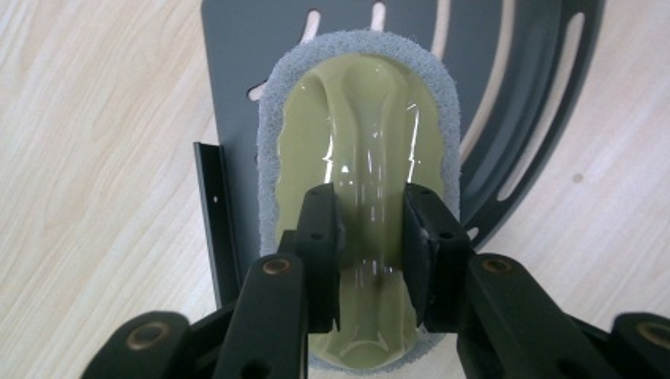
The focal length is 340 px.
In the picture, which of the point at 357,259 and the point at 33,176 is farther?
the point at 33,176

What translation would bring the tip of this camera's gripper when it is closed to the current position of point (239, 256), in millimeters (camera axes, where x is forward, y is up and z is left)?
(115, -37, 74)

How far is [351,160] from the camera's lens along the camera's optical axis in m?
0.094

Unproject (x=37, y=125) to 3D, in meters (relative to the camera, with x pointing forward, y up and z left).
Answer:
(0.223, 0.042, 0.195)

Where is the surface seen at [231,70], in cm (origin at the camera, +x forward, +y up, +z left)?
(21.7, 7.6, 6.6)

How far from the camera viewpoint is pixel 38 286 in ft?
0.769

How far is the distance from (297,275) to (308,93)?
0.186ft

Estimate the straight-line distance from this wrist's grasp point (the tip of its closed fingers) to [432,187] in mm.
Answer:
24

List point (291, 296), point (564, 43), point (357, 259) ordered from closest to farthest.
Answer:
point (291, 296) < point (357, 259) < point (564, 43)

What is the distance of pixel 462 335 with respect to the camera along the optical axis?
0.076m

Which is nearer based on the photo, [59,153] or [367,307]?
[367,307]

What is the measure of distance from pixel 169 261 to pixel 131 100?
4.28 inches

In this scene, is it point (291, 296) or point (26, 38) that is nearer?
point (291, 296)

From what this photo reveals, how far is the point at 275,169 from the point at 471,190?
0.149 meters

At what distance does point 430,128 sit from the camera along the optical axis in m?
0.109

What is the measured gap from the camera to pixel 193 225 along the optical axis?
8.98 inches

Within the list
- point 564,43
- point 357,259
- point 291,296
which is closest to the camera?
point 291,296

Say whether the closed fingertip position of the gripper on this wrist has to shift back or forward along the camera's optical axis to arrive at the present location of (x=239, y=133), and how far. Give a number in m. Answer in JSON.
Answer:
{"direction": "forward", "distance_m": 0.108}

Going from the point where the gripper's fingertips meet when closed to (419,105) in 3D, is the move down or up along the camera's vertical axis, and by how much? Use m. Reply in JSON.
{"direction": "up", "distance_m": 0.034}

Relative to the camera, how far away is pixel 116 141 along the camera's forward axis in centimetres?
22.4

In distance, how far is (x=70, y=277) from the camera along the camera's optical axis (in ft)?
0.766

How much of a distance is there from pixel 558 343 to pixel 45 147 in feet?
0.947

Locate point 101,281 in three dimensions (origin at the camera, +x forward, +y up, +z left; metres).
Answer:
(0.233, -0.063, 0.160)

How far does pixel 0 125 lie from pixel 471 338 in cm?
29.9

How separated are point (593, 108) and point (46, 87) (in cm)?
35.1

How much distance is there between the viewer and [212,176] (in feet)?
0.656

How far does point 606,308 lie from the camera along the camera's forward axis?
0.228 meters
